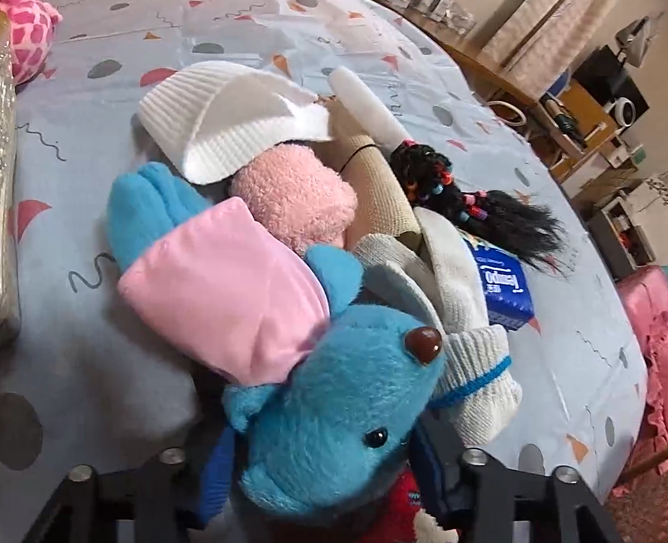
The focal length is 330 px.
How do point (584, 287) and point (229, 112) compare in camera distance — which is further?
point (584, 287)

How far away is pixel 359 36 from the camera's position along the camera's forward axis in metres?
0.342

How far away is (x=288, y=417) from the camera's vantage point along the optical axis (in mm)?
82

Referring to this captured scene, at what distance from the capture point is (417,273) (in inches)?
5.74

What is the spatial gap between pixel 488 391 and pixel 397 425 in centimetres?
5.9

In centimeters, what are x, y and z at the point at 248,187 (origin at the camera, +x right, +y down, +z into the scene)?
(-4.0, -4.0, 14.8)

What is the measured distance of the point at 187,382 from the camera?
113mm

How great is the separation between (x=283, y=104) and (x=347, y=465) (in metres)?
0.170

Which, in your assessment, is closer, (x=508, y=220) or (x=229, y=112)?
(x=229, y=112)

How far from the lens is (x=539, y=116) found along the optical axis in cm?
123.4

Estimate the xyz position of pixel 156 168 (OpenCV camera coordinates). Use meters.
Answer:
(-0.069, -0.042, 0.111)

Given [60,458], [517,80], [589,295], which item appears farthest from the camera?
[517,80]

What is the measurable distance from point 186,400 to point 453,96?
51.3cm

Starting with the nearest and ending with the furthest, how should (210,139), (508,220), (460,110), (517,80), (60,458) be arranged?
(60,458) < (210,139) < (508,220) < (460,110) < (517,80)

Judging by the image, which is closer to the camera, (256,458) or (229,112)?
(256,458)

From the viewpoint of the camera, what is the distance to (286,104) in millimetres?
163

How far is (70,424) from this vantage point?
0.084 metres

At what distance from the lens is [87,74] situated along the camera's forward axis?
7.04 inches

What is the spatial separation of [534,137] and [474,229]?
77.68 inches

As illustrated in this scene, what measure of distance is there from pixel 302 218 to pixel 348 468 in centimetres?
10.3

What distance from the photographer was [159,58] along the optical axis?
0.219 metres

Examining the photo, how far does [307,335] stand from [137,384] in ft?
0.234

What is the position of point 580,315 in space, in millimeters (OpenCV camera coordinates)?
(269, 39, 280)
